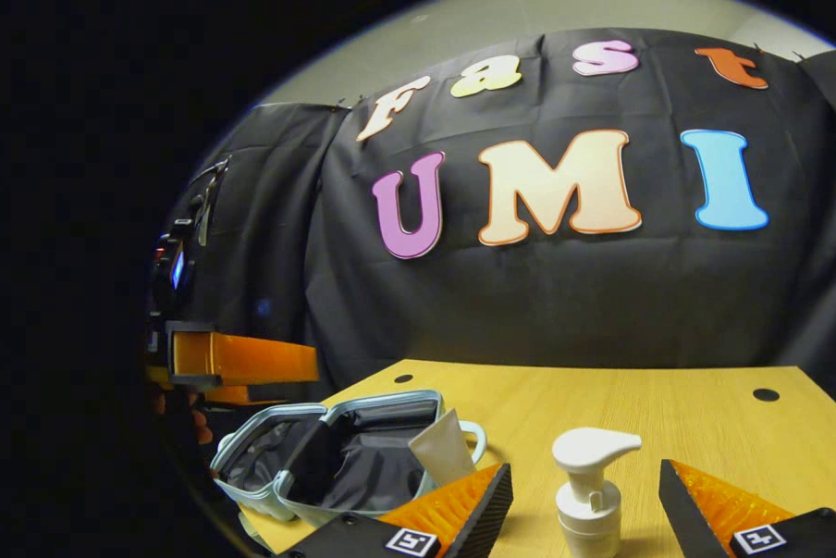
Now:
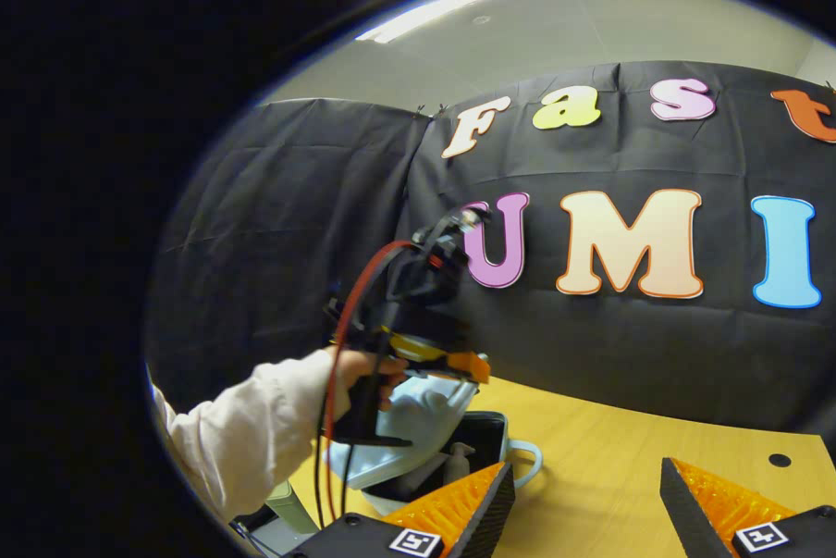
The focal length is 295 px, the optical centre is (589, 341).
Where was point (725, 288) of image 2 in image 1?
[665, 216]
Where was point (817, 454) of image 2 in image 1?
[803, 385]
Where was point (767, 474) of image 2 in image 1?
[756, 410]
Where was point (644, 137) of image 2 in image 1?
[565, 91]
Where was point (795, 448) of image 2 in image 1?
[778, 381]
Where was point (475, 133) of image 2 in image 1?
[392, 112]
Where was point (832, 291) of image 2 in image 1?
[778, 212]
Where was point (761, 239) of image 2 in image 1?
[696, 167]
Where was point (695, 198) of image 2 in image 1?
[622, 136]
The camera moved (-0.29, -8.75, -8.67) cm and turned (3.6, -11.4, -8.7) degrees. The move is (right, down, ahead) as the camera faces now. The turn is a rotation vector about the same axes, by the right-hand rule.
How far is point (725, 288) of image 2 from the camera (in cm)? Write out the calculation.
Match in image 1: (665, 216)
Lens distortion: too large to triangulate
Depth ≈ 61.6 cm
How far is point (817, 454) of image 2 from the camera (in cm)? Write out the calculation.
Match in image 1: (803, 385)
Lens distortion: too large to triangulate
Depth ≈ 47.2 cm
